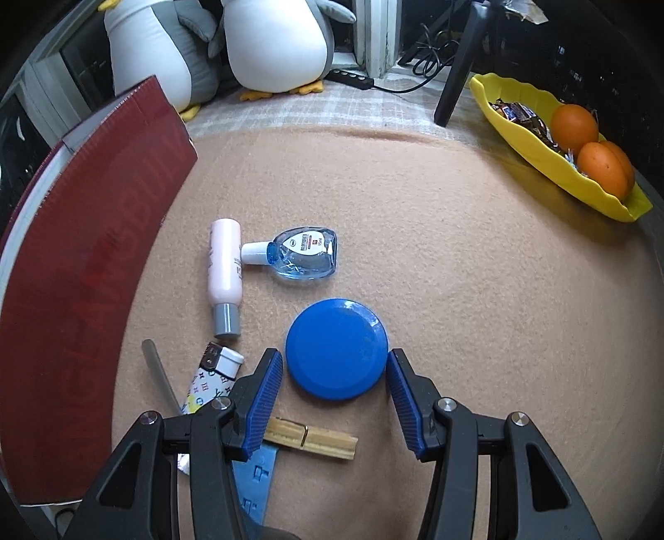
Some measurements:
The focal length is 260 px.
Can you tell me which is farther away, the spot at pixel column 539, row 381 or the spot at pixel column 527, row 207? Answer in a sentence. Of the two, the spot at pixel column 539, row 381 and the spot at pixel column 527, row 207, the farther is the spot at pixel column 527, row 207.
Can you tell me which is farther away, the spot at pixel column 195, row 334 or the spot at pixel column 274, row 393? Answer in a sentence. Of the two, the spot at pixel column 195, row 334 and the spot at pixel column 274, row 393, the farther is the spot at pixel column 195, row 334.
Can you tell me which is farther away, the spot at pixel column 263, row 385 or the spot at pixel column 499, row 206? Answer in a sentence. Of the two, the spot at pixel column 263, row 385 and the spot at pixel column 499, row 206, the farther is the spot at pixel column 499, row 206.
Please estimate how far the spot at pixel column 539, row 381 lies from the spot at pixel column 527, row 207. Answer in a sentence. The distance from the spot at pixel column 539, row 381 to the spot at pixel column 527, row 207 is 14.1 centimetres.
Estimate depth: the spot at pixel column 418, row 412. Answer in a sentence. Along the camera's viewing axis, the spot at pixel column 418, row 412 is 7.4 centimetres out.
